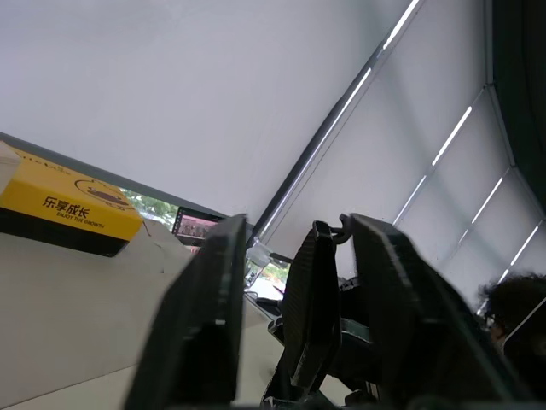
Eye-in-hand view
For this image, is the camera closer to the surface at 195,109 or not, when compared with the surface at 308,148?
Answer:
yep
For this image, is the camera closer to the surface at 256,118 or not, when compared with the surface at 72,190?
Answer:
nope
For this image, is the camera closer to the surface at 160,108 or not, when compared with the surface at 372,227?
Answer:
nope
